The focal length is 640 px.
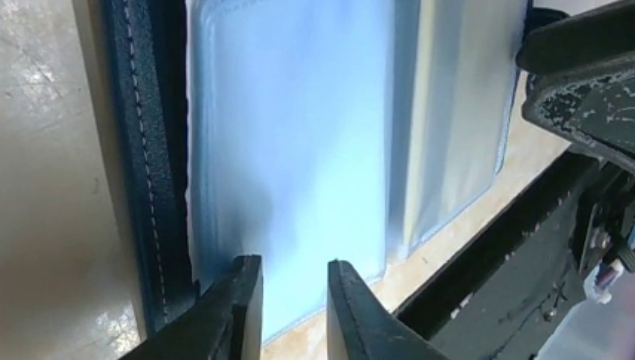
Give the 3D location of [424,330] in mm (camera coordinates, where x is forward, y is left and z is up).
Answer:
(271, -45, -64)

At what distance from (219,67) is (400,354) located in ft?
0.207

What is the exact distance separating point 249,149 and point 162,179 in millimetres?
21

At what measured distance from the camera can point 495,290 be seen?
0.312 metres

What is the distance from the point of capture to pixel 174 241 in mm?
130

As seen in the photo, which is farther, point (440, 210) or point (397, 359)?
point (440, 210)

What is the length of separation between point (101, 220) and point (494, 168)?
0.529 ft

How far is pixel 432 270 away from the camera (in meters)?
0.247

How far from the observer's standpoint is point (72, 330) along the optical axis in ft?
0.406

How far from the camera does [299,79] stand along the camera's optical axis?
14.0cm

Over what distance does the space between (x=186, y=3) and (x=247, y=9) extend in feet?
0.043

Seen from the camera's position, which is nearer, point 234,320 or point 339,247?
point 234,320

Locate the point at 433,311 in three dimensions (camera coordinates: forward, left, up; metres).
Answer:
(0.276, -0.049, -0.056)

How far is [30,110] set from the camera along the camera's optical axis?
10.2 centimetres

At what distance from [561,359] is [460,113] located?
34.3 centimetres

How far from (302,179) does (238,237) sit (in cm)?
2.2

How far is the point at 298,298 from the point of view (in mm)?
170

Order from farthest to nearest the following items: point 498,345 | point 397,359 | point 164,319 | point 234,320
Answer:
point 498,345
point 164,319
point 234,320
point 397,359

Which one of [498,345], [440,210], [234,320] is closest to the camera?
[234,320]

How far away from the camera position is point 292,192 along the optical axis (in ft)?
0.498

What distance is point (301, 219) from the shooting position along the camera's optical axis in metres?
0.159

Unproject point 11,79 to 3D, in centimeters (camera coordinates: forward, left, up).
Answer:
(9.7, 4.8, 1.6)
